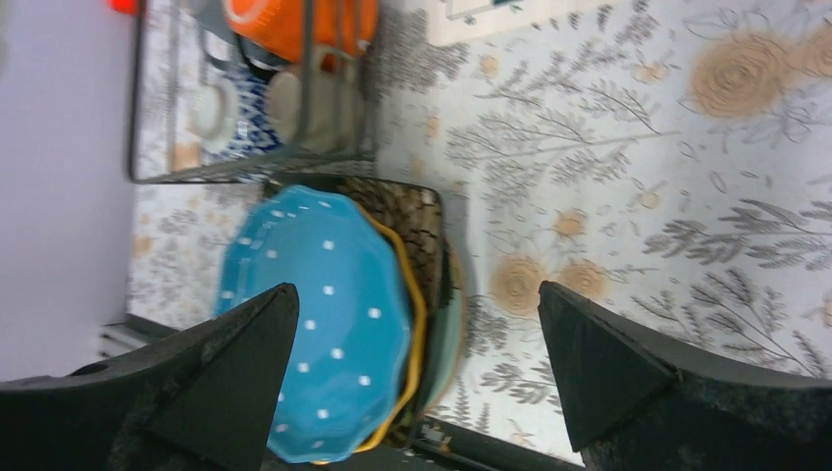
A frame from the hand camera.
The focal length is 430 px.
The way the blue dotted plate at (307, 244) must go, vertically in the frame, to land at the cup at (331, 134) is up.
Best lateral move for the gripper to clear the cup at (331, 134): right.
On the horizontal axis of the image, the blue dotted plate at (307, 244) is positioned relative to the gripper on the left.
